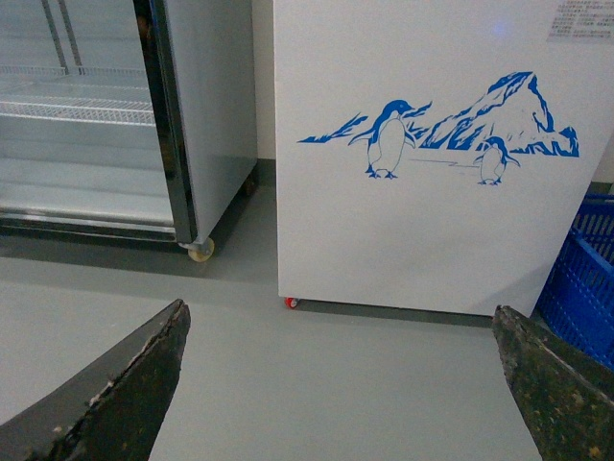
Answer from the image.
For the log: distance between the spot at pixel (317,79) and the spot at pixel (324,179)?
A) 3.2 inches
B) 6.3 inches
B) 6.3 inches
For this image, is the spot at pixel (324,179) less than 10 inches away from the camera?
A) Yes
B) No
B) No
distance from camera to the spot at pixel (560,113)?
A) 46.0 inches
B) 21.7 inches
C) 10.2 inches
B) 21.7 inches
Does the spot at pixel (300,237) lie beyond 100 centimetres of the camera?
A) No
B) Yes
A) No
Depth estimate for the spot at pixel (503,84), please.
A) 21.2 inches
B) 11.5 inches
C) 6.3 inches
A) 21.2 inches
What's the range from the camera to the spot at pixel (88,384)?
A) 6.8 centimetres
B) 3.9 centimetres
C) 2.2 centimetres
A) 6.8 centimetres
